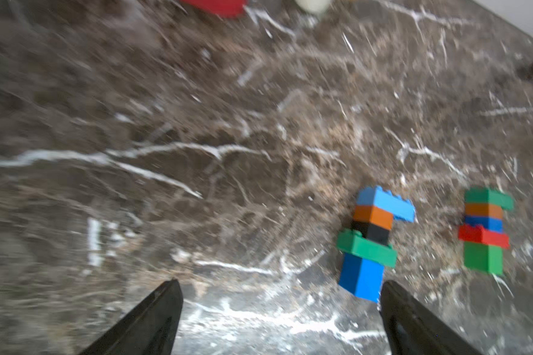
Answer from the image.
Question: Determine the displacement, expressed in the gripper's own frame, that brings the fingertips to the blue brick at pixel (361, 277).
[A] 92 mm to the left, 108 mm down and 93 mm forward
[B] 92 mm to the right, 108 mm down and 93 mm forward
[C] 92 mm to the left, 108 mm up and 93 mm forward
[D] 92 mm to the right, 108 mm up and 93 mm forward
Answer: B

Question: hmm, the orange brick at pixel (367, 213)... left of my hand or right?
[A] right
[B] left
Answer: A

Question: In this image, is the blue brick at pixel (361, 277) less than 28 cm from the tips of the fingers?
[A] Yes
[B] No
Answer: A

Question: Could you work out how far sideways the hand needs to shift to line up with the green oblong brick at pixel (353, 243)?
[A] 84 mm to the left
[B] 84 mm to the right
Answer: B

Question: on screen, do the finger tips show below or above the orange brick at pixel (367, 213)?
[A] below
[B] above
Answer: A

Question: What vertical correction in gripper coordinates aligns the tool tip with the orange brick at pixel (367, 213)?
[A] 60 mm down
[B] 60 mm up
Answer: A

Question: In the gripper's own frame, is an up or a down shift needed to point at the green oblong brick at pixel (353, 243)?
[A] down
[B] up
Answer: A

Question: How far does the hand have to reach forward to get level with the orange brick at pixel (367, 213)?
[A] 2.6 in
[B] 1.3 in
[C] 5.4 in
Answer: C

